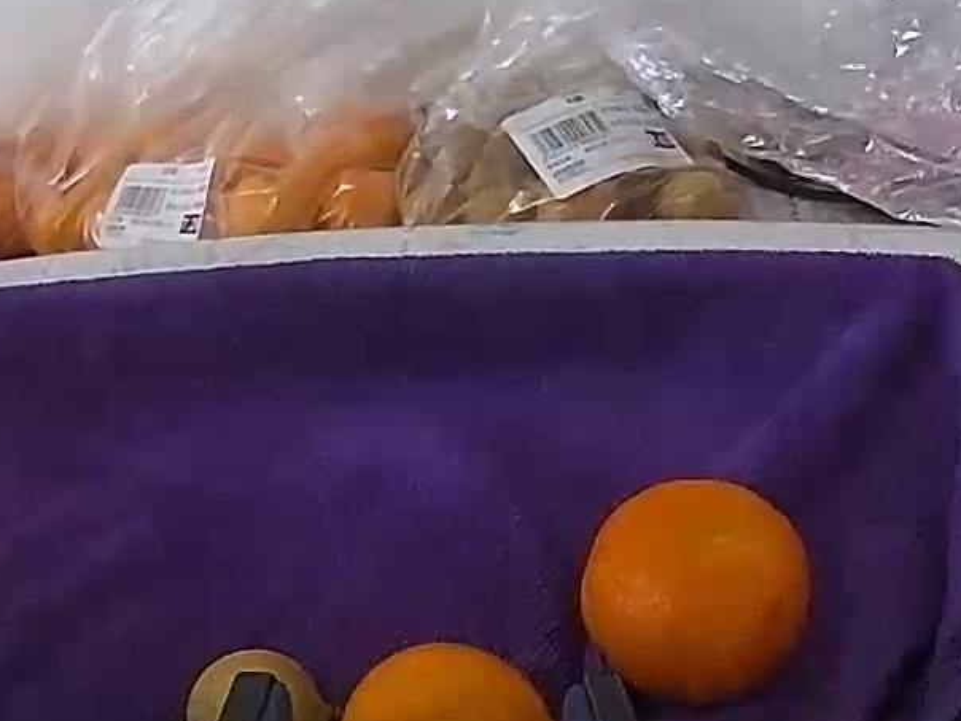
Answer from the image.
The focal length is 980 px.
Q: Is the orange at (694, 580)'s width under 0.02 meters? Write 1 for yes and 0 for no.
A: 0
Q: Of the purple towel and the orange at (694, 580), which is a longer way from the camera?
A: The purple towel
